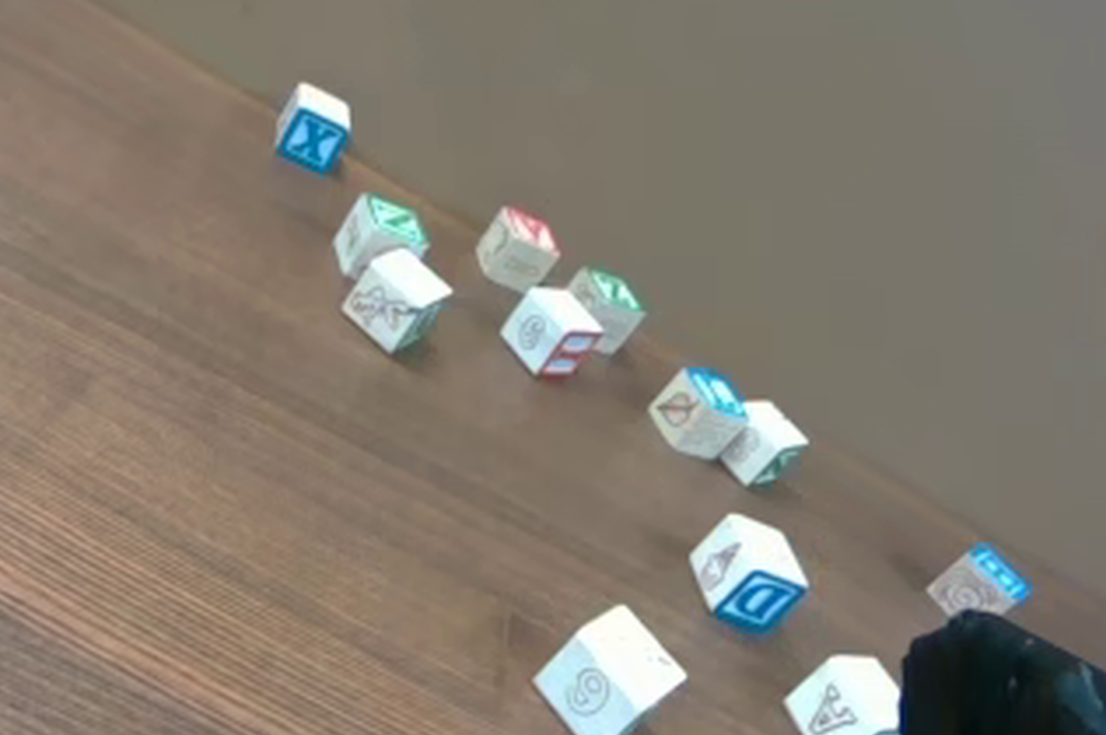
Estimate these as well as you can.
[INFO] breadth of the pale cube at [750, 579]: 4 cm
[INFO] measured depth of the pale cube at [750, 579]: 45 cm
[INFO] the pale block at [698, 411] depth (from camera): 55 cm
